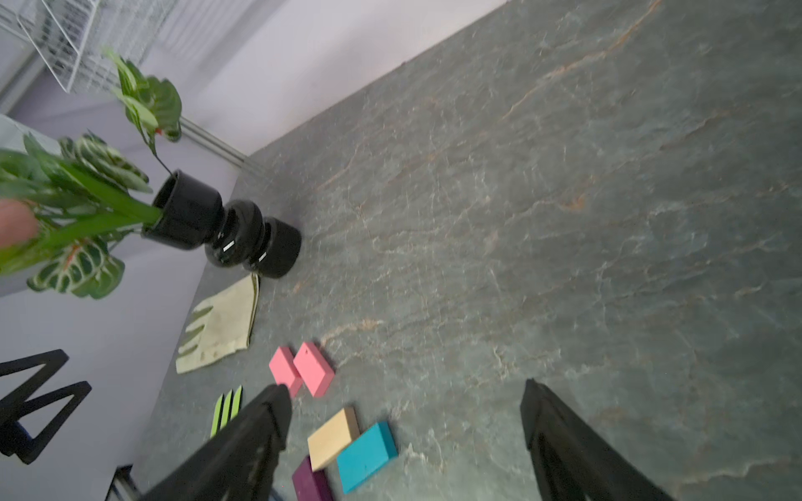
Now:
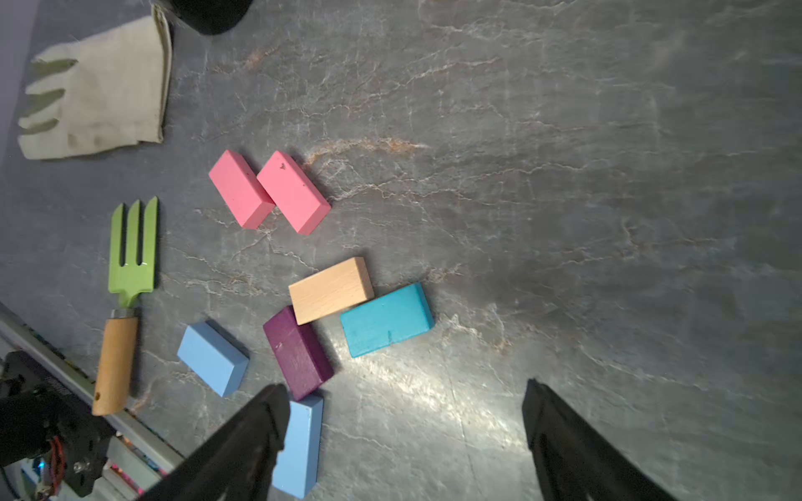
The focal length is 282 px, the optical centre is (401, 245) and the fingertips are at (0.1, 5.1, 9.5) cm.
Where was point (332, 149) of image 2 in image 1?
[334, 334]
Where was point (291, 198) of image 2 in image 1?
[310, 372]
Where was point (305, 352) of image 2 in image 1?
[317, 495]
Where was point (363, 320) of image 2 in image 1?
[349, 459]
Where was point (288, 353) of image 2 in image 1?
[306, 498]
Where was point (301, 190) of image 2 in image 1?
[315, 365]
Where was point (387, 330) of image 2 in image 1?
[364, 465]
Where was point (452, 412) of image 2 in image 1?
out of view
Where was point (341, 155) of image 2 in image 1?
[339, 336]
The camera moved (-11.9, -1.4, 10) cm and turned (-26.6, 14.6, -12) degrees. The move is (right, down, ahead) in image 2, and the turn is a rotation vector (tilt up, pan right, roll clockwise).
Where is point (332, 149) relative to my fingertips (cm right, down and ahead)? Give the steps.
Match in image 1: (334, 334)
Lens distortion: small
Corrected for the turn = (334, 334) rotated by (26.6, -14.6, 12) degrees = (249, 177)
Shift in x = 249 - 332 = -83 px
Pixels from centre = 249 - 401 = -152 px
Depth = (focal length × move right - pixels from centre × move ahead) / shift = (282 × (-11.9) - (-152) × 10) / (-83) = (-3355.8 - (-1520)) / (-83) = -1835.8 / (-83) = 22.1 cm
Right of the camera ≈ -5.5 cm
Down from the camera ≈ -7.0 cm
Offset = (right, down, depth) - fingertips = (-5.5, -7.0, 22.1) - (0.1, 5.1, 9.5) = (-5.6, -12.1, 12.6) cm
Between the fingers? no
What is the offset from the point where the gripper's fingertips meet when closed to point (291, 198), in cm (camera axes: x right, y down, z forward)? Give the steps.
Match in image 1: (310, 372)
Lens distortion: small
Corrected for the turn = (310, 372) rotated by (26.6, -14.6, 12) degrees = (220, 210)
Shift in x = 220 - 291 = -71 px
Pixels from centre = 220 - 401 = -181 px
Depth = (focal length × move right - pixels from centre × move ahead) / shift = (282 × (-11.9) - (-181) × 10) / (-71) = (-3355.8 - (-1810)) / (-71) = -1545.8 / (-71) = 21.8 cm
Right of the camera ≈ -8.5 cm
Down from the camera ≈ -3.4 cm
Offset = (right, down, depth) - fingertips = (-8.5, -3.4, 21.8) - (0.1, 5.1, 9.5) = (-8.6, -8.5, 12.3) cm
Between the fingers? no
